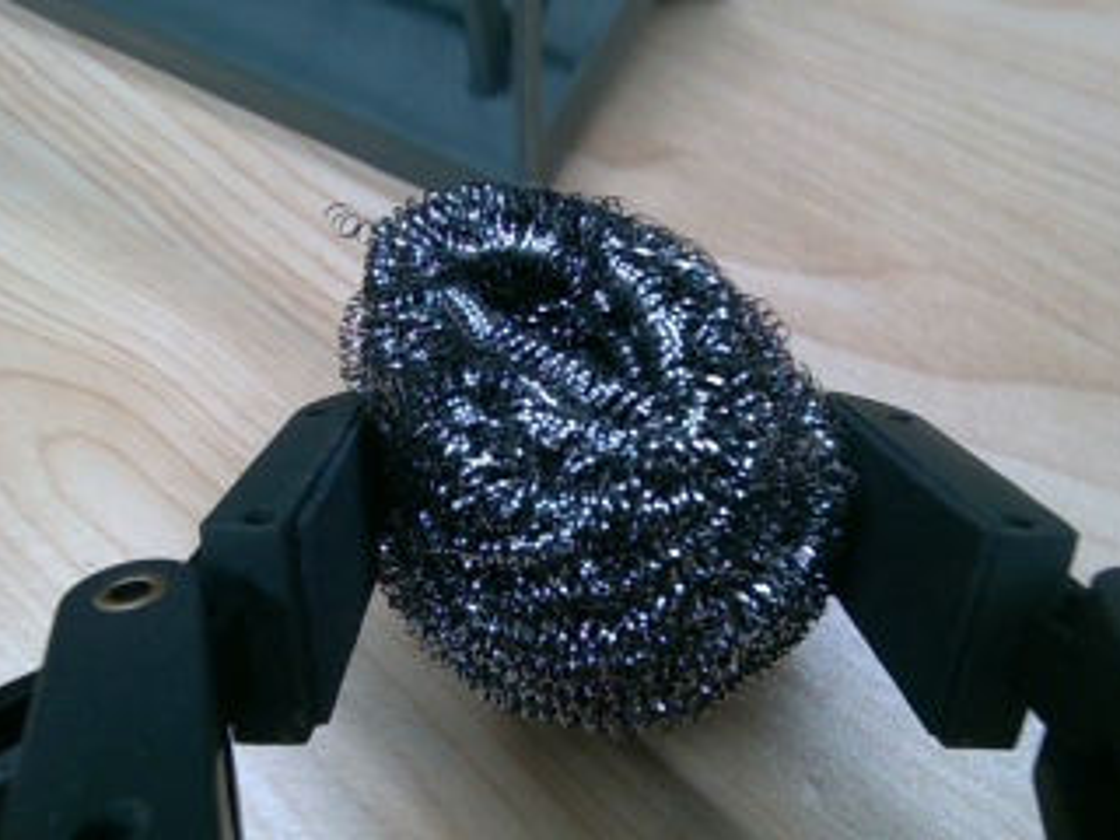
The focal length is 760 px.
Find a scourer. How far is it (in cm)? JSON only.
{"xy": [617, 474], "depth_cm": 7.3}
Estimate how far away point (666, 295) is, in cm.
8.4
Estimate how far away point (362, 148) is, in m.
0.164
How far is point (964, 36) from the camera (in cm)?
17.8
